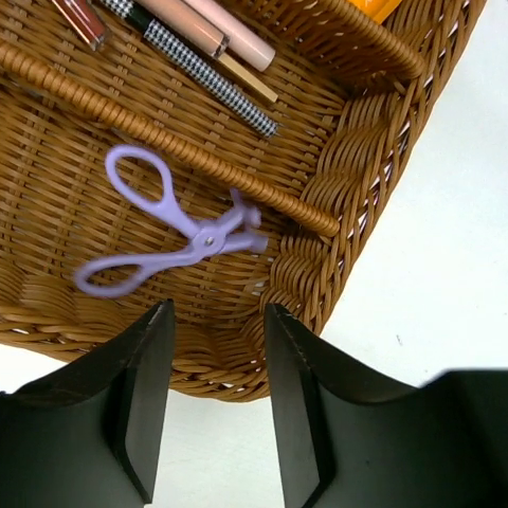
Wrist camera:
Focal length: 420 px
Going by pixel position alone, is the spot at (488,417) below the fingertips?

Yes.

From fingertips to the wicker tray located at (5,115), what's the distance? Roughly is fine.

The wicker tray located at (5,115) is 14 centimeters away.

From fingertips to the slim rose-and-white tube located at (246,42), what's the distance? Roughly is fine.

The slim rose-and-white tube located at (246,42) is 14 centimeters away.

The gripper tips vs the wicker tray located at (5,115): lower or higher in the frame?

In the frame, the gripper tips appear lower than the wicker tray located at (5,115).

